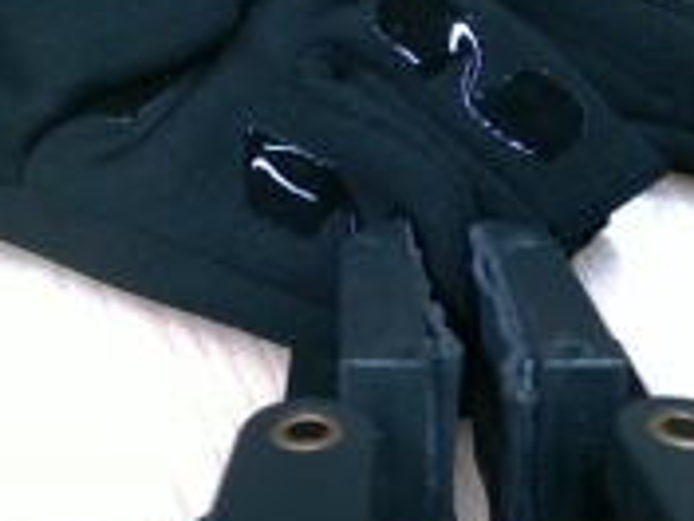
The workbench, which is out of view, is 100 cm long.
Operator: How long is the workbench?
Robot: The workbench is 100 cm long.
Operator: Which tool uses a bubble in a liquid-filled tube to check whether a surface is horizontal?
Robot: A spirit level
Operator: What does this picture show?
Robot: A dark gripper's two jaws reach toward a piece of dark fabric with shiny black patches, lying on a pale surface.
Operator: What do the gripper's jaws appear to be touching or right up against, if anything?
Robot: They appear to be right up against dark fabric.
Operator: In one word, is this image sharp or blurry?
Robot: Blurry
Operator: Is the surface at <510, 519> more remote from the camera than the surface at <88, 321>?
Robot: no
